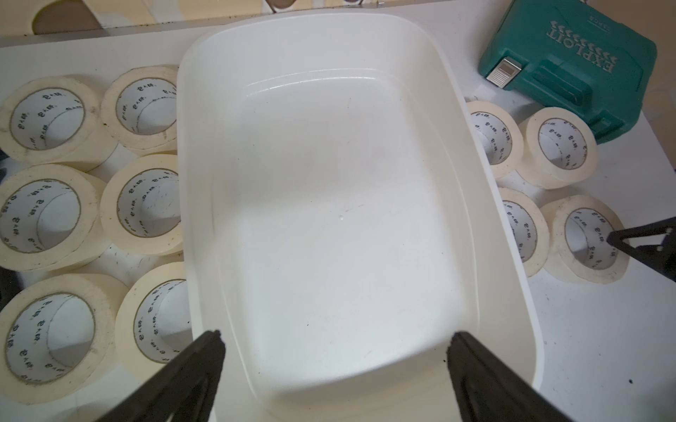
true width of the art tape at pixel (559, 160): 11.2 centimeters
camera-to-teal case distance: 36.7 centimeters
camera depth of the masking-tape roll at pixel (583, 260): 34.2 centimeters
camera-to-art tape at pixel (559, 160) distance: 38.9 centimeters
